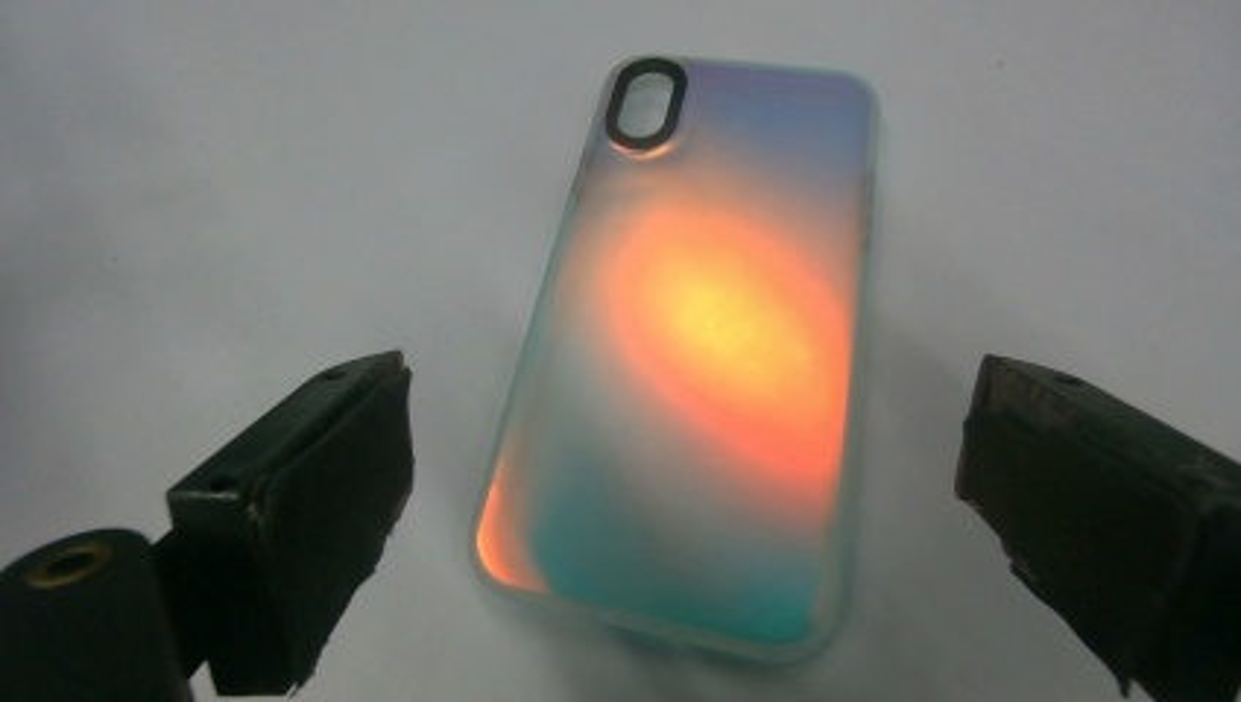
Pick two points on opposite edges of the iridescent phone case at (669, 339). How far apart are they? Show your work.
True size ≈ 7.5 cm
Edges: (533, 313), (852, 376)
Apparent size = sqrt((852 - 533)^2 + (376 - 313)^2) = 325 px
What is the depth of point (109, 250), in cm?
17.5
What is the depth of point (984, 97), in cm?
17.3
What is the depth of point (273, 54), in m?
0.199
